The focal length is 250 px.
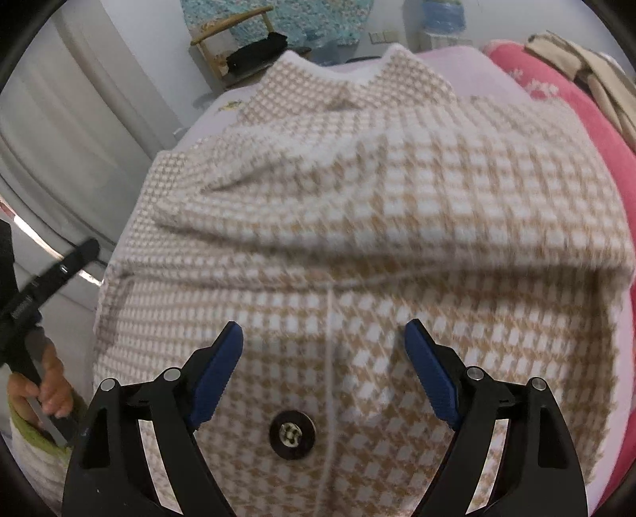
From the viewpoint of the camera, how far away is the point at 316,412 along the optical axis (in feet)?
0.33

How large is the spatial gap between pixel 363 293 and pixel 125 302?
23.1 cm

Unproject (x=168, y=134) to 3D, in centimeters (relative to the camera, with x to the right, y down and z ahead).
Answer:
(-98.0, -80.2, 116.1)

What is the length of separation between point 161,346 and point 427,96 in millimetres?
307

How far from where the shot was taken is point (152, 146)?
3.952ft

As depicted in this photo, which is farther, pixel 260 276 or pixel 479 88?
pixel 479 88

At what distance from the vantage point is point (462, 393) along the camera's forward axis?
0.201 feet

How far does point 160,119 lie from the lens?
112.4 centimetres

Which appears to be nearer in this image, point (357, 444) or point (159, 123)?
point (357, 444)

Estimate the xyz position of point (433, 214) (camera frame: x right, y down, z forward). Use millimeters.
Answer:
(47, -20, 96)

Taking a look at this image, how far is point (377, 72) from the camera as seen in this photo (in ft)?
0.65

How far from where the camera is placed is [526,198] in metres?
0.09

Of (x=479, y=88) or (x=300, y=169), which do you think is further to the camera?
(x=479, y=88)

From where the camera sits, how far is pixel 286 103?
9.10 inches

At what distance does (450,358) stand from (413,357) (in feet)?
0.07

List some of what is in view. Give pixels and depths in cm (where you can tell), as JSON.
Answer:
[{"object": "pink quilt", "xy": [588, 119]}, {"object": "dark metal button", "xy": [292, 434], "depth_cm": 9.5}]

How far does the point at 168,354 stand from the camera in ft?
0.46

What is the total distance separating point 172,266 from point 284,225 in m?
0.11
